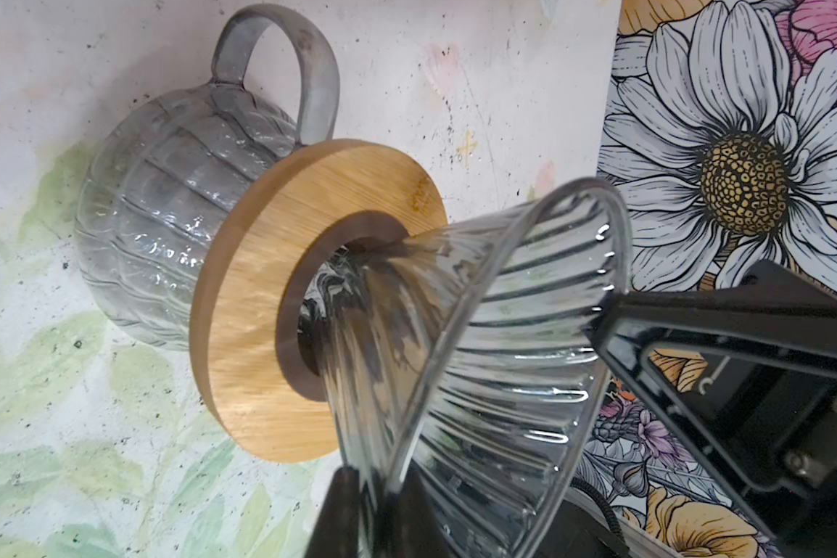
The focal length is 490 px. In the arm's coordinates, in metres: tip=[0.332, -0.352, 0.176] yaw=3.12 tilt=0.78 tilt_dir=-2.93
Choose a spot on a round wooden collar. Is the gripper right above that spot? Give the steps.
Round wooden collar: pixel (349, 191)
Going straight down, the gripper lands at: (229, 371)
Gap right in the picture: about 0.042 m
Gap up in the picture: about 0.039 m
Picture right, in the arm's axes = (cos(yaw), sin(yaw)) = (cos(3.12), sin(3.12)) = (-1.000, 0.022)
Picture up, in the arm's axes = (-sin(yaw), cos(yaw)) = (-0.022, -1.000)
Move = gap right * picture right + gap up * picture up = 0.042 * (-1.000, 0.022) + 0.039 * (-0.022, -1.000) = (-0.043, -0.038) m
Goal = tip + move = (0.332, -0.352) + (-0.043, -0.038) = (0.289, -0.390) m
Length of the move = sqrt((-0.043)^2 + (-0.038)^2) = 0.057 m
Lined up (within 0.02 m)? 0.057 >= 0.02, so no
